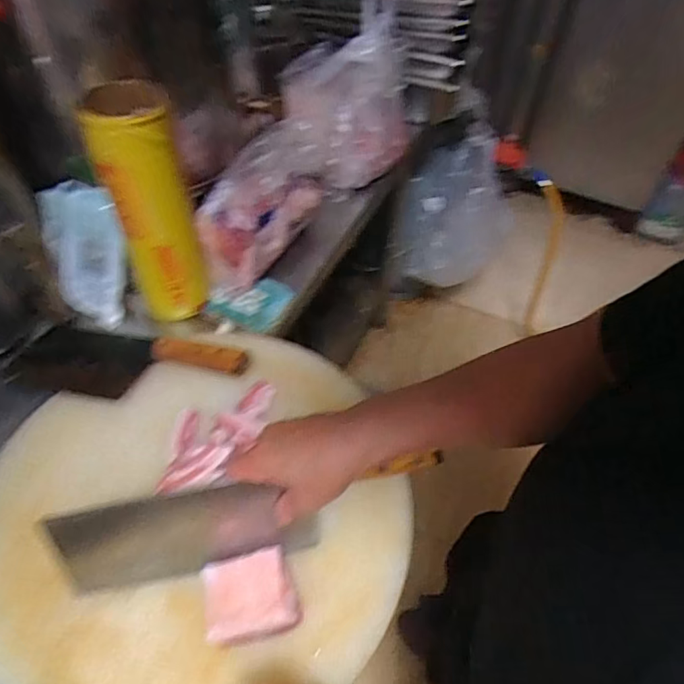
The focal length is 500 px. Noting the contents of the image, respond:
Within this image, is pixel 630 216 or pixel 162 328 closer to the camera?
pixel 162 328

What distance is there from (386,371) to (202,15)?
106.8 centimetres

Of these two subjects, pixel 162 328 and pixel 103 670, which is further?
pixel 162 328

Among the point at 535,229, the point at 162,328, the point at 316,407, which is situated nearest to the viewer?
the point at 316,407

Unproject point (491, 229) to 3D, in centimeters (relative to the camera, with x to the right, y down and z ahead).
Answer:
(41.4, -31.3, 139.0)

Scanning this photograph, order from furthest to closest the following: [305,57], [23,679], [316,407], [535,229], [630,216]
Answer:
1. [630,216]
2. [535,229]
3. [305,57]
4. [316,407]
5. [23,679]

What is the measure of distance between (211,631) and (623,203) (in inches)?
78.51

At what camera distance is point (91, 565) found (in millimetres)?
424

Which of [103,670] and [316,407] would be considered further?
[316,407]

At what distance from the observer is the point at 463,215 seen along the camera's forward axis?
1296 millimetres

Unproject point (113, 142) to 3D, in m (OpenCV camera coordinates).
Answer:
(-0.212, -0.185, 0.475)

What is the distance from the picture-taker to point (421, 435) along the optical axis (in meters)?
0.377

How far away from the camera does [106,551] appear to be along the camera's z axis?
42.5cm

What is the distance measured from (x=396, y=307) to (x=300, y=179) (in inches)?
38.13

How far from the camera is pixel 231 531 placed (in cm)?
44.8

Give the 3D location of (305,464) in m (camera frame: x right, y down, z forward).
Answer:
(-0.027, 0.090, 0.367)

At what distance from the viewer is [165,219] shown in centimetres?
55.8

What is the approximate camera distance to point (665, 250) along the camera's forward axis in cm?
197.7

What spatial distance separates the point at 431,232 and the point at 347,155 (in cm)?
56.1

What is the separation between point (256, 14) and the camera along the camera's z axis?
926 millimetres

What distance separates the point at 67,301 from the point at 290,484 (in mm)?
441

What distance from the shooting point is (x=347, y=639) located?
42.6 cm

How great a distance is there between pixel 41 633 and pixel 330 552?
0.802 ft
